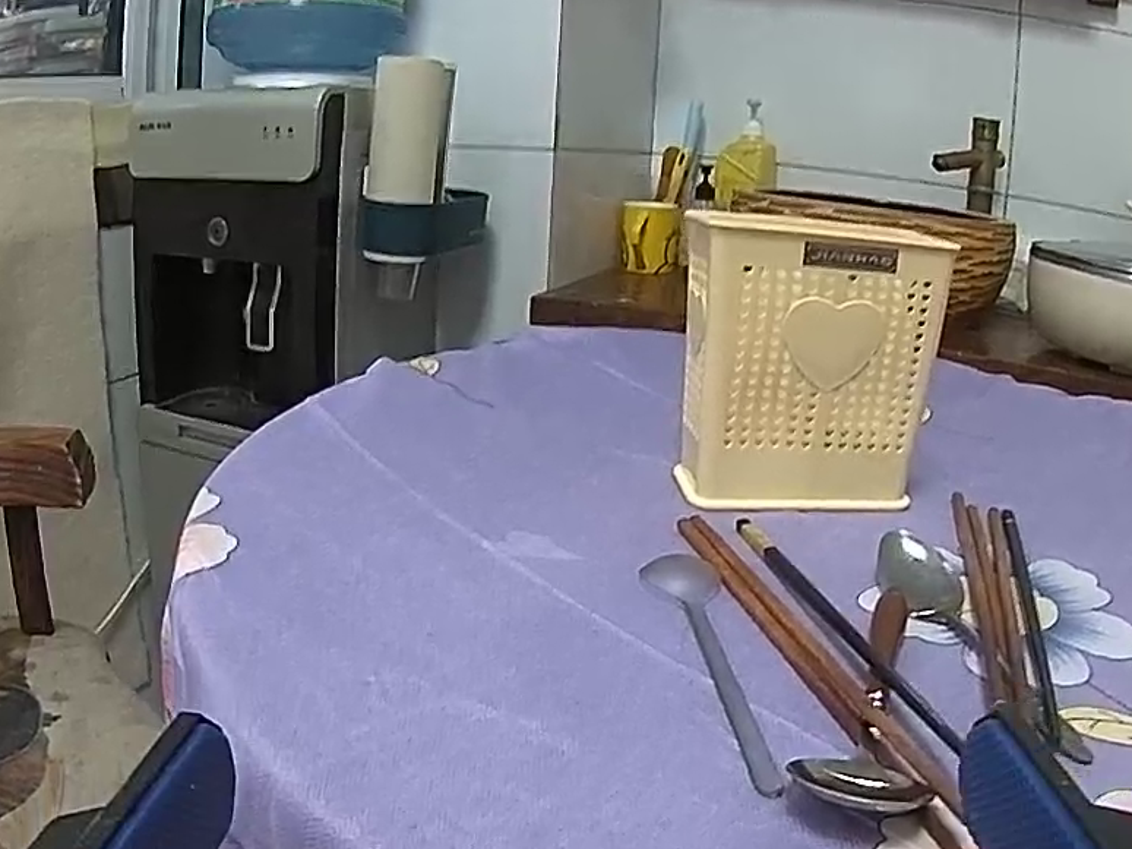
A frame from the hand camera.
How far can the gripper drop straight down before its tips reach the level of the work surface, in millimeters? 112 mm.
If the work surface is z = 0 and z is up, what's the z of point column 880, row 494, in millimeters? 0 mm.
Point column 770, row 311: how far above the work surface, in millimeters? 106 mm.
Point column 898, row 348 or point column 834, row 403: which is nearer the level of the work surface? Point column 834, row 403.
